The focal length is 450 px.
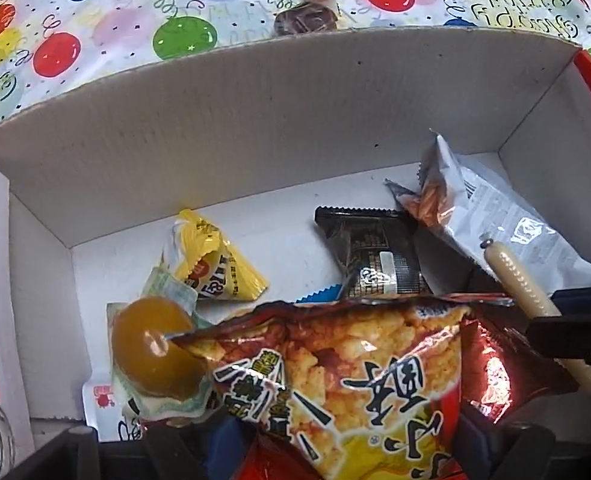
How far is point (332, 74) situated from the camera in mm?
179

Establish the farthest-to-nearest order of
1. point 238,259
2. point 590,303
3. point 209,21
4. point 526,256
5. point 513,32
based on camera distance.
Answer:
point 209,21
point 238,259
point 526,256
point 513,32
point 590,303

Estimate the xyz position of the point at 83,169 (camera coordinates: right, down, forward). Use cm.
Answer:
(-9.4, -3.3, 18.2)

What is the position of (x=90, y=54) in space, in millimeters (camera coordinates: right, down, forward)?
(-153, -139, 286)

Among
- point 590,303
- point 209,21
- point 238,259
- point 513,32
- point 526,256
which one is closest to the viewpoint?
point 590,303

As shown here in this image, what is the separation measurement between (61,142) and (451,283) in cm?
20.8

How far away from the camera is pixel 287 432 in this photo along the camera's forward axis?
11.3cm

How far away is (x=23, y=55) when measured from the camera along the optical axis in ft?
0.94

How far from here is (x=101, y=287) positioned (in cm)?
22.8

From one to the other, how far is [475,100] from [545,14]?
240 mm

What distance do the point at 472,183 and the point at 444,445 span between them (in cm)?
15.4

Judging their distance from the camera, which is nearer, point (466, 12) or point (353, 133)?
point (353, 133)

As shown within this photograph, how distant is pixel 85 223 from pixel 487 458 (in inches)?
8.35

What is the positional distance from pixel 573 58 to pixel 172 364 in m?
0.23

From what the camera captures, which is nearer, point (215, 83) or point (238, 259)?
point (215, 83)

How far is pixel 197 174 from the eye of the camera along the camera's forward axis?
21.7 centimetres

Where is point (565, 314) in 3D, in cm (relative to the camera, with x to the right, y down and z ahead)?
(10.1, 2.6, 14.6)

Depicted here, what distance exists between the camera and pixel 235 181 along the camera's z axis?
0.763ft

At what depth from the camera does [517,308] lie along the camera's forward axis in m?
0.17

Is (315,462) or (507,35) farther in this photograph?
(507,35)

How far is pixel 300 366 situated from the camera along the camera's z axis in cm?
11.9

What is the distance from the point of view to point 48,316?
0.585 feet

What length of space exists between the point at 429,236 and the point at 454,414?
14.4 cm
